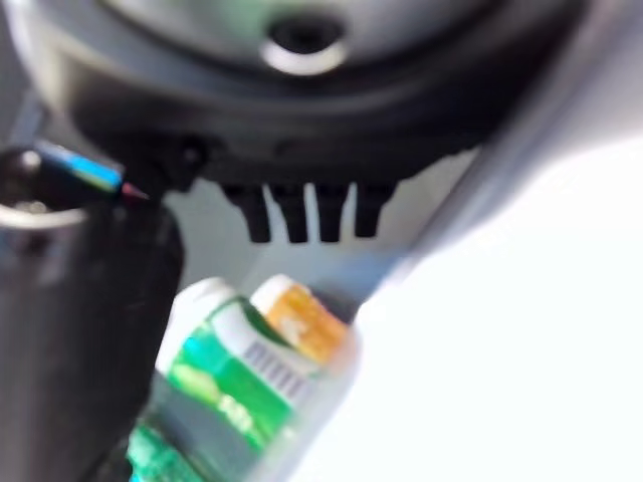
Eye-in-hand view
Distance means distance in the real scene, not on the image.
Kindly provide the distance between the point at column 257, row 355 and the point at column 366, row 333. 9.0 centimeters
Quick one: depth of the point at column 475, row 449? 4.1 centimeters
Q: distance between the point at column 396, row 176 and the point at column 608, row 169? 4.0 centimeters
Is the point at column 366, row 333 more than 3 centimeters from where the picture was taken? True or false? True
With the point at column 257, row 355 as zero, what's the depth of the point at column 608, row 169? -10.3 centimeters
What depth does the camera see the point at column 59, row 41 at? 4.1 centimeters
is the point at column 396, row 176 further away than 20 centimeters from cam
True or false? False
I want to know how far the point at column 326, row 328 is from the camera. 20.4 centimeters
